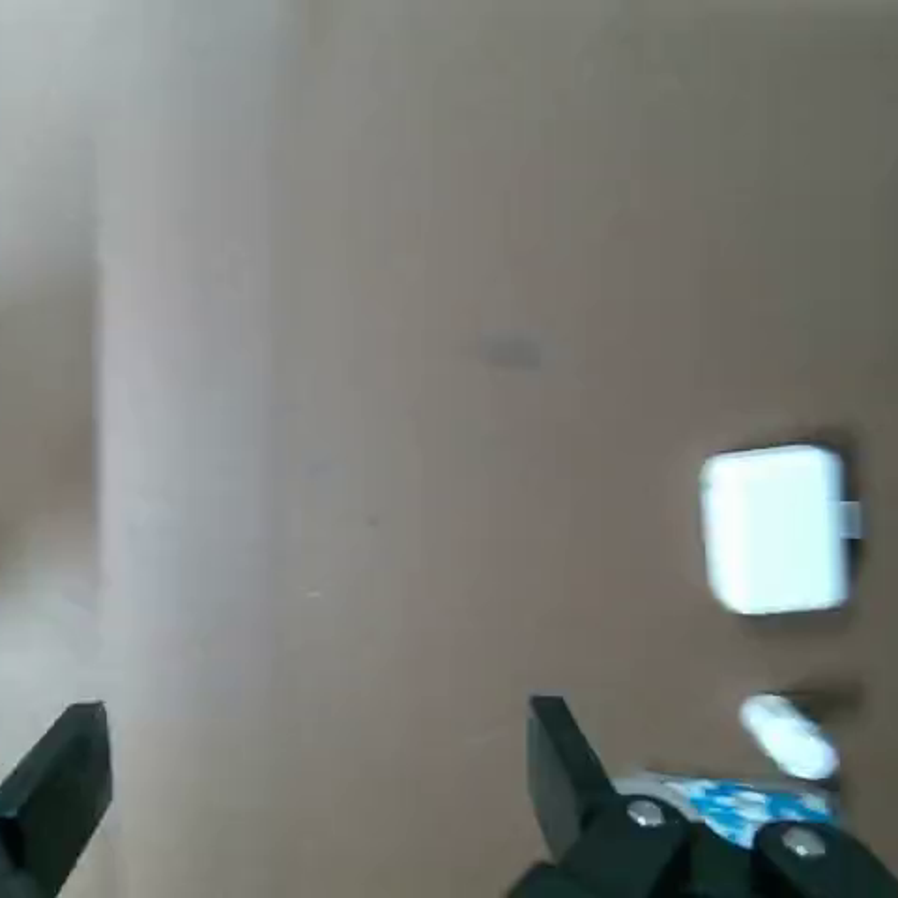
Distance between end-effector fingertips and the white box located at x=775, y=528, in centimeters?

41.7 cm

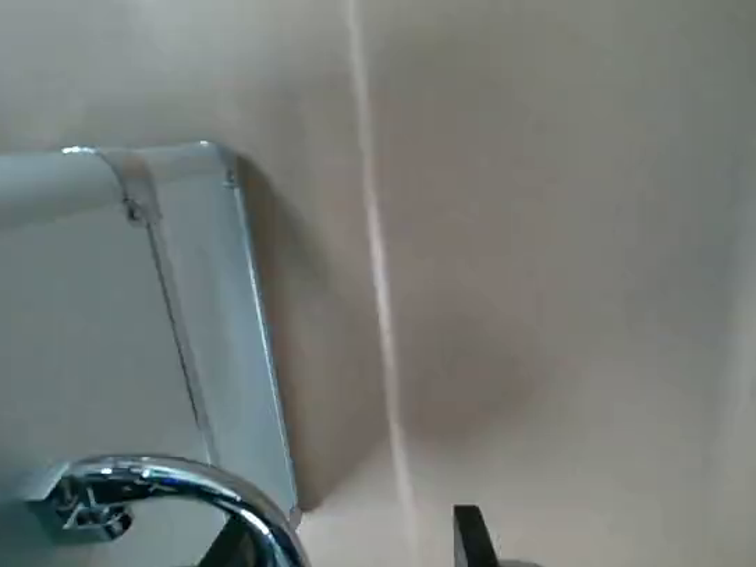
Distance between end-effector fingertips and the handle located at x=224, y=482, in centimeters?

4.2 cm

